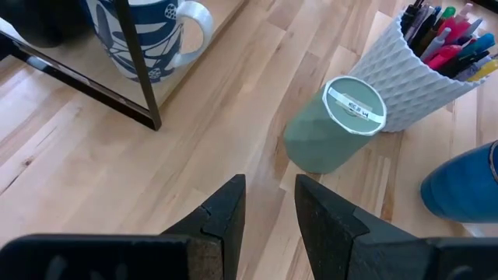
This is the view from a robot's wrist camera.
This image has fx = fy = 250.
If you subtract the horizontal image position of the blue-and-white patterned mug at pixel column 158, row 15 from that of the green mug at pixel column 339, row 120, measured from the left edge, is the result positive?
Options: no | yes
yes
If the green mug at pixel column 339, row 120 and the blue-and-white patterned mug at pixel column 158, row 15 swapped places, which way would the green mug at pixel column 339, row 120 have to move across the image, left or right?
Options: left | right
left
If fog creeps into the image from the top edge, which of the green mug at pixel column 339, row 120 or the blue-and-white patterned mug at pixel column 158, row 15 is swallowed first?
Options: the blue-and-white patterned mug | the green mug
the blue-and-white patterned mug
